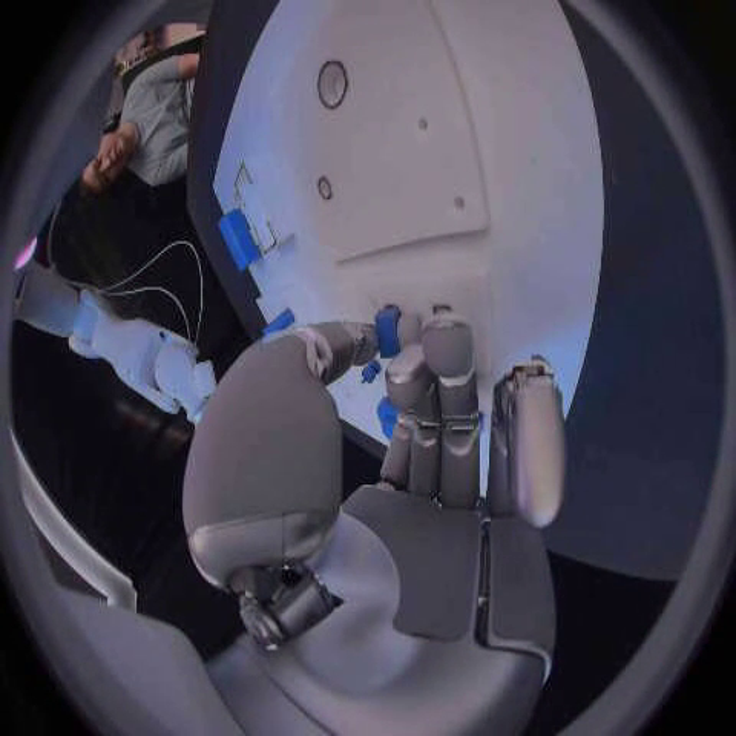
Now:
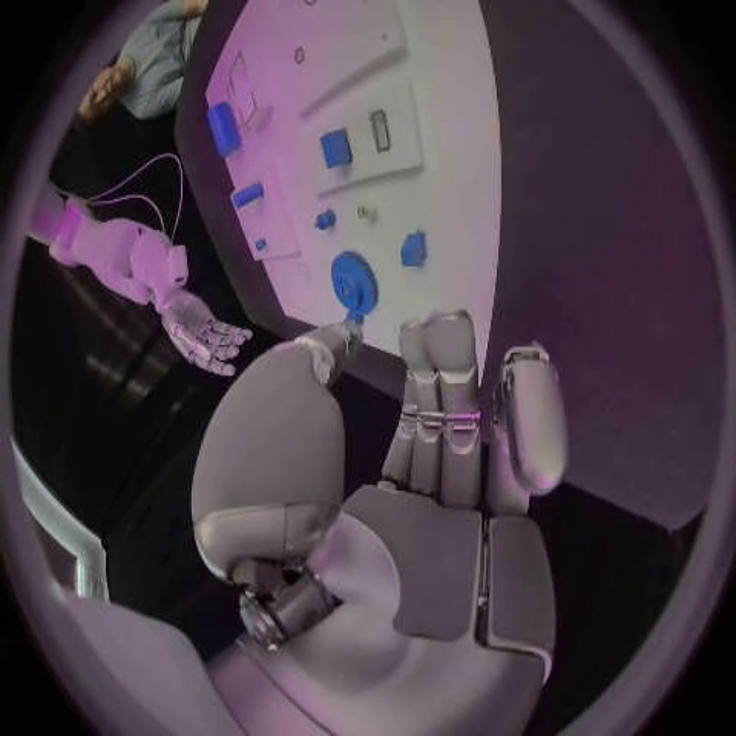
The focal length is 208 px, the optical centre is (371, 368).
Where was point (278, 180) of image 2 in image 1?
[311, 312]
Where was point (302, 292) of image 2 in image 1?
[342, 401]
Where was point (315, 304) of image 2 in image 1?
[356, 415]
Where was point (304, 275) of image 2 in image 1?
[344, 392]
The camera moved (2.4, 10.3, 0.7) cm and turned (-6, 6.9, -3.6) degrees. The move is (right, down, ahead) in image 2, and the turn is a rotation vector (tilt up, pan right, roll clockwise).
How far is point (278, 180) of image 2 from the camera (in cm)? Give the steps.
In image 1: (311, 312)
Lens distortion: too large to triangulate
Depth ≈ 19.3 cm
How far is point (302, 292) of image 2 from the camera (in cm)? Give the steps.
In image 1: (342, 401)
Lens distortion: too large to triangulate
Depth ≈ 31.8 cm
